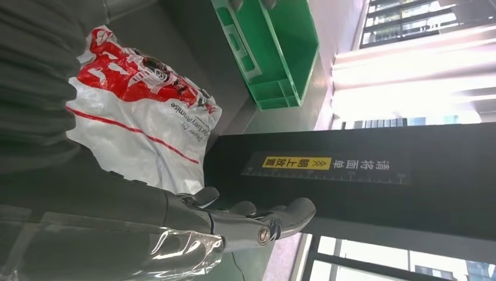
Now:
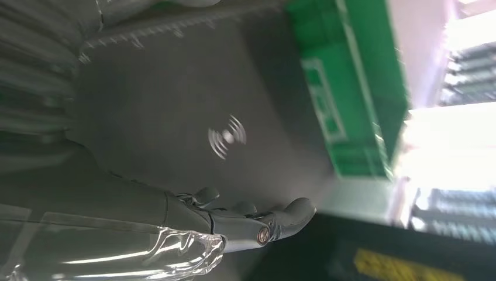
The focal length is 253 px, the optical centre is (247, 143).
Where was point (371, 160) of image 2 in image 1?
[284, 90]
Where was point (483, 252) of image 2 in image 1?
[344, 138]
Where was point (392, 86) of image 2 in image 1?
[303, 24]
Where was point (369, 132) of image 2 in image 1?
[280, 65]
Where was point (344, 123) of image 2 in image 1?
[259, 60]
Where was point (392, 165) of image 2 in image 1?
[305, 96]
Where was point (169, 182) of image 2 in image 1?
hidden
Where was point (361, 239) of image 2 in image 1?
[268, 148]
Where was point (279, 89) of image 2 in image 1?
[191, 28]
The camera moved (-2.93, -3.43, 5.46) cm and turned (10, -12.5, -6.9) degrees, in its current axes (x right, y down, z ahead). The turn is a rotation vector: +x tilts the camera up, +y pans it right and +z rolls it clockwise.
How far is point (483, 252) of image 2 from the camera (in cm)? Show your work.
Same point in image 1: (344, 138)
Lens distortion: small
With the camera's turn undone = (344, 138) rotated by (-10, 12.5, 6.9) degrees = (414, 202)
Parallax in x = 414 − 483 = -69 px
Pixels from centre = 414 − 247 = 167 px
Depth = (focal length × move right − pixels from centre × move ahead) / parallax = (253 × (-2.93) − 167 × 5.46) / (-69) = (-741.29 − 911.82) / (-69) = -1653.11 / (-69) = 24.0 cm
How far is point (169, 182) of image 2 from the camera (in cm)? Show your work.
Same point in image 1: hidden, so can't triangulate
Estimated depth ≈ 24.9 cm
